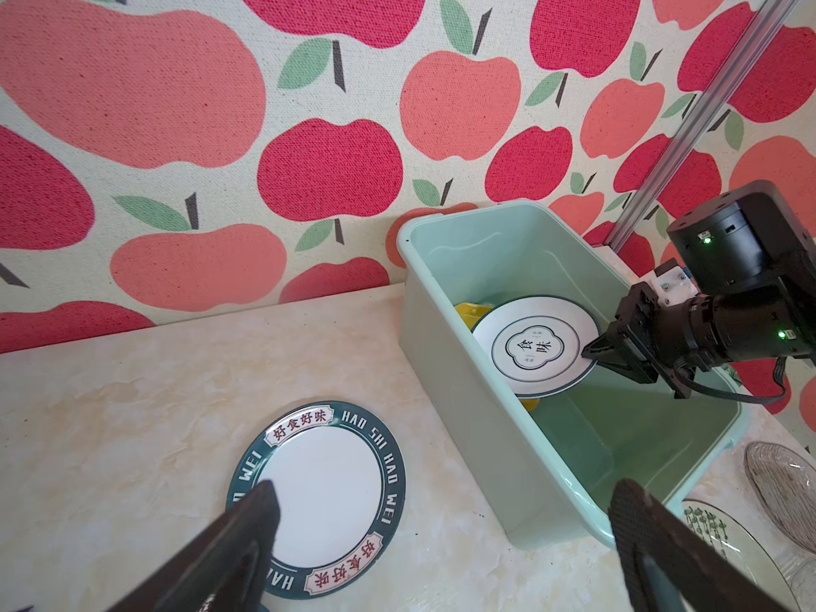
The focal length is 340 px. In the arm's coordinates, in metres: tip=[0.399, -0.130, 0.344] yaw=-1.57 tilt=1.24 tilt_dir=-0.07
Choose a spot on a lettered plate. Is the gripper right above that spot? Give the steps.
Lettered plate: pixel (329, 455)
Spot straight below the gripper: (374, 611)
Offset right in the image ~ -0.070 m
Offset up in the image ~ 0.131 m
Image right, in the arm's axes = (cos(yaw), sin(yaw)) = (cos(-1.57), sin(-1.57)) = (0.001, -1.000)
Image up, in the arm's axes = (-sin(yaw), cos(yaw)) = (1.000, 0.001)
Move = offset right * image right + offset up * image up = -0.070 * (0.001, -1.000) + 0.131 * (1.000, 0.001) = (0.131, 0.070) m
Goal = tip + move = (0.399, -0.130) + (0.131, 0.070) = (0.530, -0.060) m
Distance to move = sqrt(0.131**2 + 0.070**2) = 0.149 m
Lined up (within 0.02 m)? 0.149 >= 0.02, so no
